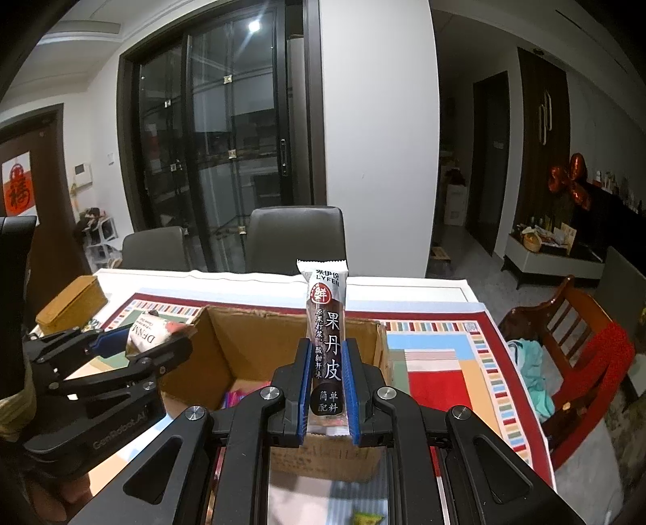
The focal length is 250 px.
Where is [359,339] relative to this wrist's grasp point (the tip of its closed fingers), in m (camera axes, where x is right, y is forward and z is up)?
(0.038, 0.160, -0.036)

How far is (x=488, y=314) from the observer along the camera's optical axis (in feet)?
1.577

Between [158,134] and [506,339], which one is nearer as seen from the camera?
[506,339]

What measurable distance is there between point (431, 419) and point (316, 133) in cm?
133.0

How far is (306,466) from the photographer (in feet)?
0.654

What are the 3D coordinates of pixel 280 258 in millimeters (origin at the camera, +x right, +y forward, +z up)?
(-175, 919, 74)

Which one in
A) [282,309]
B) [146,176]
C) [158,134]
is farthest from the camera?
[146,176]

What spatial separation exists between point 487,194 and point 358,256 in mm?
2171

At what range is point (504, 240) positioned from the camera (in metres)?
2.068

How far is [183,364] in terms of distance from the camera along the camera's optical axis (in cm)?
24.9

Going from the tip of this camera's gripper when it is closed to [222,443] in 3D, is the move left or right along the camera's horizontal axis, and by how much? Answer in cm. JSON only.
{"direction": "left", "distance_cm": 3.5}

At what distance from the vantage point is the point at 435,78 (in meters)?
0.870

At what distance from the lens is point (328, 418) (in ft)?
0.351

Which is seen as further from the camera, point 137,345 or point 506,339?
point 506,339

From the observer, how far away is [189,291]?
0.624 meters

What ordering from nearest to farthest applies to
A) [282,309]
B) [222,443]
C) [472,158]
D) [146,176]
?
[222,443]
[282,309]
[146,176]
[472,158]

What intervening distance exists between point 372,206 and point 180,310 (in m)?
1.063

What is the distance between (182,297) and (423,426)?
67.7 centimetres

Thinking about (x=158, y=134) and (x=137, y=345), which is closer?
(x=137, y=345)

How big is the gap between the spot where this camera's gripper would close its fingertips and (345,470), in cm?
16.8

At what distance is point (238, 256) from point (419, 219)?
4.059 ft

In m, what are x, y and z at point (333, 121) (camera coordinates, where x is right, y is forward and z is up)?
(0.033, 1.075, 0.788)

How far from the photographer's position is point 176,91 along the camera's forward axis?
110.2cm

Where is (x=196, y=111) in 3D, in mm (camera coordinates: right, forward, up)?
(-845, 1178, 1076)

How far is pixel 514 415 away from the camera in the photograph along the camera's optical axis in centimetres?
26.3

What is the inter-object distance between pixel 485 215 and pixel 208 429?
3225 mm

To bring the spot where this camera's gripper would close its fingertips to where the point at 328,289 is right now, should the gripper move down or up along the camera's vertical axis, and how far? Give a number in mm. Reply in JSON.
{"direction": "up", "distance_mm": 30}
